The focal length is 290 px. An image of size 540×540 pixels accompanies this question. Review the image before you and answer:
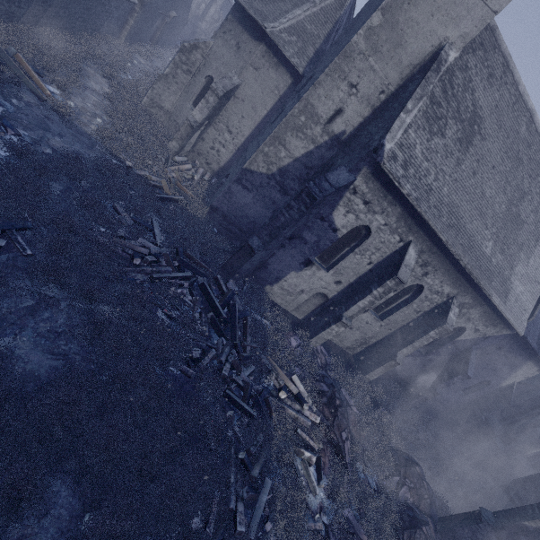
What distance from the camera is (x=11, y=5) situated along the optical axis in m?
11.2

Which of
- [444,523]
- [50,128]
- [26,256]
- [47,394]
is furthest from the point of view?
[444,523]

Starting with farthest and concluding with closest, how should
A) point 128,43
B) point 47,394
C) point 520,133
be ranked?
point 128,43
point 520,133
point 47,394

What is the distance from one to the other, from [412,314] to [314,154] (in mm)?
9067

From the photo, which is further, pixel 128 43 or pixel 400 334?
pixel 128 43

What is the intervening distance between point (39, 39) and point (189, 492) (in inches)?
743

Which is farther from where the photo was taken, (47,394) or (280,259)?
(280,259)

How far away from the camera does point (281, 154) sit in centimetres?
1197

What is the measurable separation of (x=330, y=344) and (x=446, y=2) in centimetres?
1405

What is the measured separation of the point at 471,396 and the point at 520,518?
1144 centimetres

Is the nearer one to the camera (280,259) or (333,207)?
(333,207)

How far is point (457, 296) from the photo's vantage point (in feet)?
44.7

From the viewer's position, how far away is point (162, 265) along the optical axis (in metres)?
9.21

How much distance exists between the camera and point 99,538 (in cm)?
460

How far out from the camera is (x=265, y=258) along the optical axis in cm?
1212

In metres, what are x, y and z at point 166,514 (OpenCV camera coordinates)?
(-1.90, 4.50, 5.25)

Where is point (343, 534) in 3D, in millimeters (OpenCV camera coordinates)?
(2037, 7366, 7915)

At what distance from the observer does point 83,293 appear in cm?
711

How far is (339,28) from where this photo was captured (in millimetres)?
13781

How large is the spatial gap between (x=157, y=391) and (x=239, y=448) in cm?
258

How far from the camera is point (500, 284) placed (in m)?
13.5

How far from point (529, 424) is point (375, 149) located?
2030cm

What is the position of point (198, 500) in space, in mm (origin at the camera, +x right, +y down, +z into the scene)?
(-1447, 4671, 5788)
